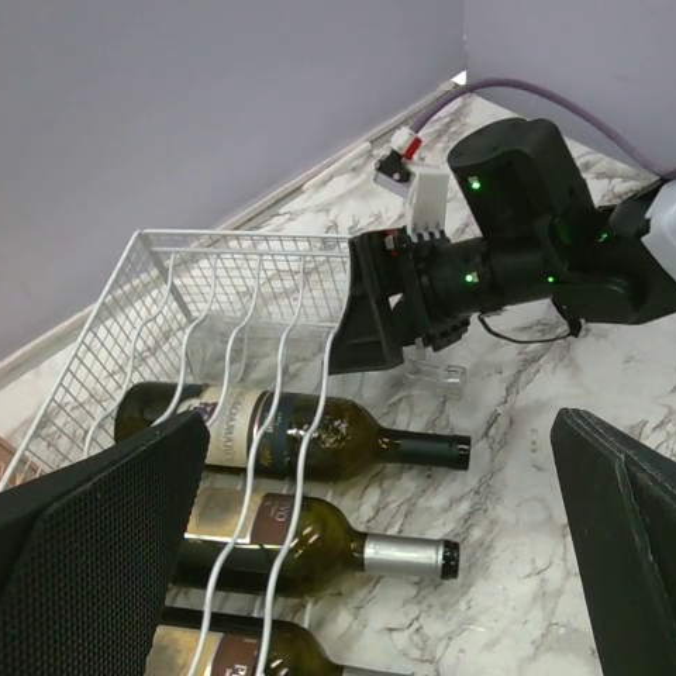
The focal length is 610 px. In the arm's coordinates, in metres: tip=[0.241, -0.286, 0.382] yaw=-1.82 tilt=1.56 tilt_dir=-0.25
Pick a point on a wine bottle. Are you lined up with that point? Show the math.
Wine bottle: pixel (180, 641)
Where the gripper would land, going straight down: below the picture
Gap right in the picture ~ -0.160 m
Gap up in the picture ~ 0.021 m
Picture right, in the arm's axes = (cos(yaw), sin(yaw)) = (cos(-1.82), sin(-1.82)) = (-0.247, -0.969)
Picture up, in the arm's axes = (-sin(yaw), cos(yaw)) = (0.969, -0.247)
Move = gap right * picture right + gap up * picture up = -0.160 * (-0.247, -0.969) + 0.021 * (0.969, -0.247) = (0.060, 0.150) m
Goal = tip + move = (0.241, -0.286) + (0.060, 0.150) = (0.301, -0.136) m
Distance to move = sqrt(0.060**2 + 0.150**2) = 0.162 m
Lined up (within 0.02 m)? 0.162 >= 0.02, so no
